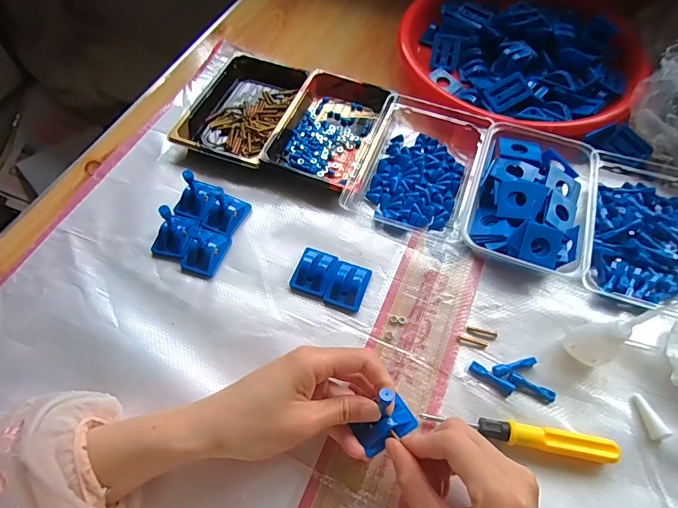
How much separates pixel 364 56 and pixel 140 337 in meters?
0.45

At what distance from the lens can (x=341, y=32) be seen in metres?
0.59

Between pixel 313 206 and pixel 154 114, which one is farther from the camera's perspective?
pixel 154 114

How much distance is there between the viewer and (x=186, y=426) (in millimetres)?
266

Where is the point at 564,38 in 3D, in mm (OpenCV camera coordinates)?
(273, -261, 505)

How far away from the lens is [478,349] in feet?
1.19

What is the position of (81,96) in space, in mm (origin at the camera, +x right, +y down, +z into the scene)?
(-635, -389, 1034)

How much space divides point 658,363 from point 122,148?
0.57 metres

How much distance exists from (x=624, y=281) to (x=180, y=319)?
40.2cm

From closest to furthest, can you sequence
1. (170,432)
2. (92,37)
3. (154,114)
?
(170,432), (154,114), (92,37)

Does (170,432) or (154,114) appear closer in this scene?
(170,432)

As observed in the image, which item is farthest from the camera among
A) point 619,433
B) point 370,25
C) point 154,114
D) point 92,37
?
point 92,37

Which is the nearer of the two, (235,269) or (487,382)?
(487,382)

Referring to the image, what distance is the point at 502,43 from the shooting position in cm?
53.0

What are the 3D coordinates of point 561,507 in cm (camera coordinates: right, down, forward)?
(16.1, 18.3, 30.2)

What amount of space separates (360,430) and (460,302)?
151 millimetres

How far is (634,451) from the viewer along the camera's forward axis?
32.2 cm

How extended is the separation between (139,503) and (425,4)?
640 mm

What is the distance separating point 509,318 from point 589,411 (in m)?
0.09

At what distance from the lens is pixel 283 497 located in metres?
0.30

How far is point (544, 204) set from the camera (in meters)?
0.40

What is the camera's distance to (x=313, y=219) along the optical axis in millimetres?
429

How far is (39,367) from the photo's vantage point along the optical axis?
354 mm
